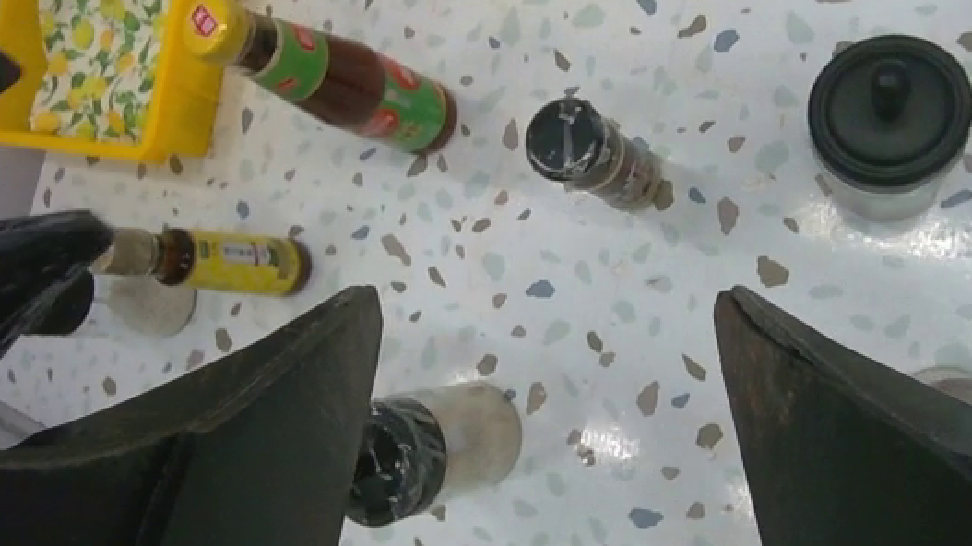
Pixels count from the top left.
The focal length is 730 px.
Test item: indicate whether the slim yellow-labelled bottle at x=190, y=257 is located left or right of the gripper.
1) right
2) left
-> 2
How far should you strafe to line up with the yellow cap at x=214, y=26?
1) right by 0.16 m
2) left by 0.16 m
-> 2
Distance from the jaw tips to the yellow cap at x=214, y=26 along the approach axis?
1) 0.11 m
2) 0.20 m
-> 2
